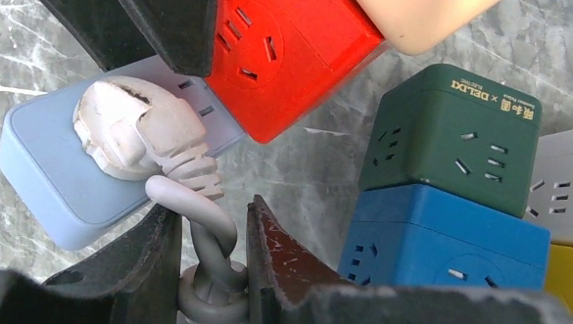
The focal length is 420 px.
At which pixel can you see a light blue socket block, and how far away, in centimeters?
(53, 165), 11.4 centimeters

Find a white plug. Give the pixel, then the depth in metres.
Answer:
(135,123), 0.114 metres

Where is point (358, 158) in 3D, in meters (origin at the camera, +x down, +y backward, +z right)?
(-0.003, -0.267, 0.043)

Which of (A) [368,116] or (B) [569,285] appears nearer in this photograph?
(B) [569,285]

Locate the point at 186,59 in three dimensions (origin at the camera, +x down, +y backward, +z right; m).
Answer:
(-0.031, -0.124, -0.030)

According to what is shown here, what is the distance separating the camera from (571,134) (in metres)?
0.222

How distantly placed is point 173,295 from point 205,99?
7.4cm

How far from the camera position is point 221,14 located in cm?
13.9

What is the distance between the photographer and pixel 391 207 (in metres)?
0.180

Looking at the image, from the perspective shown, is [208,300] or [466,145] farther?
[466,145]

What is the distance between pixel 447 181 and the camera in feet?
0.583

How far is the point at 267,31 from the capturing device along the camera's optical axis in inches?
5.18

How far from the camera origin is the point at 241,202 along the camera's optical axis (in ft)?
0.882

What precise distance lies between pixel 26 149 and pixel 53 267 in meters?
0.196

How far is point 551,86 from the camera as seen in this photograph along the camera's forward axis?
0.264m

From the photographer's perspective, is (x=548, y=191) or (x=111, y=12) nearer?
(x=111, y=12)

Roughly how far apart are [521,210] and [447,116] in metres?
0.048

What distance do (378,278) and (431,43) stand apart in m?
0.093

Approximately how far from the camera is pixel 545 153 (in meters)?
0.230
